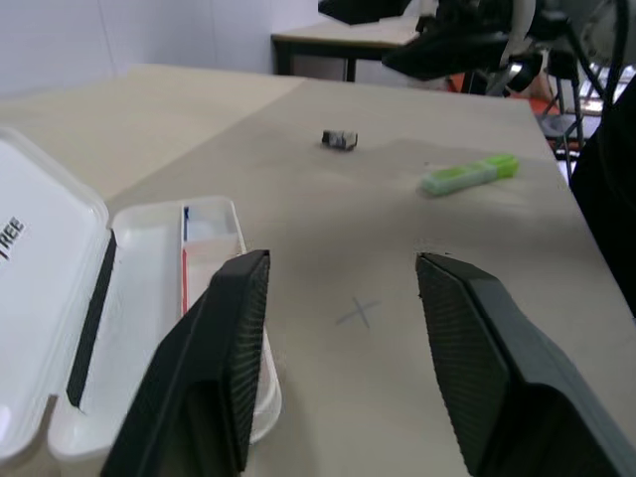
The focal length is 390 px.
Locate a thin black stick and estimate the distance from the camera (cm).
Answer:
[91,317], 19.5 cm

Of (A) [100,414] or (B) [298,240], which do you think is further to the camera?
(B) [298,240]

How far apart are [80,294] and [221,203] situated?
0.361 ft

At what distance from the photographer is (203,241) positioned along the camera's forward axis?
0.238 meters

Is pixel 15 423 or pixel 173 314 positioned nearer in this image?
pixel 15 423

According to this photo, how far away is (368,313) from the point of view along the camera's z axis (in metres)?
0.207

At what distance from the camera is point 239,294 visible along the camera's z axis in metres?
0.073

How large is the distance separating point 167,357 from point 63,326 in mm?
149

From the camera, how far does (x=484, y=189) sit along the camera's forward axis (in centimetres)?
35.2

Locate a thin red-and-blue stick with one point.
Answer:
(184, 268)

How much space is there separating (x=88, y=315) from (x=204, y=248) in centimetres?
7.0

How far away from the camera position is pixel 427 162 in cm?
40.1

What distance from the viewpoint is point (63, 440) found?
0.143 meters

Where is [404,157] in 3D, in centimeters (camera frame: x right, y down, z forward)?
(9.2, -8.7, 40.8)

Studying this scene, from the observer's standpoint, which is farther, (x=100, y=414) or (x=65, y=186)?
(x=65, y=186)

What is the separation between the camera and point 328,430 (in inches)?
5.96

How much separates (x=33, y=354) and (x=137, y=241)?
10.5cm

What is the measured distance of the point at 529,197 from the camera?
0.343 metres

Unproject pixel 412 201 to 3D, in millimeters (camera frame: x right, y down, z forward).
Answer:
(80, -32, 325)
